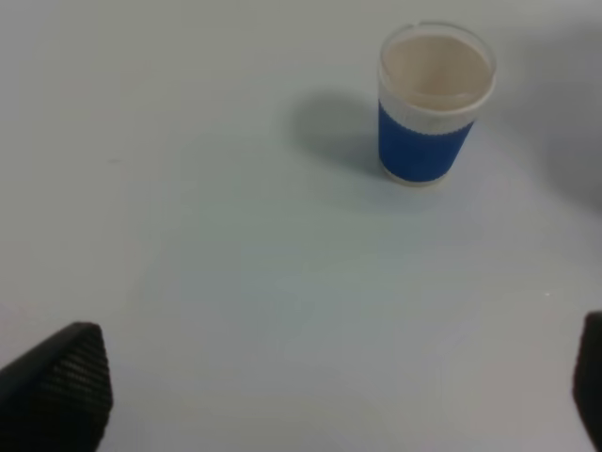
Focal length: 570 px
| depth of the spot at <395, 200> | 16.0 in |
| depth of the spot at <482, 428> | 12.7 in |
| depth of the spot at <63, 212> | 15.9 in |
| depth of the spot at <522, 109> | 17.8 in |
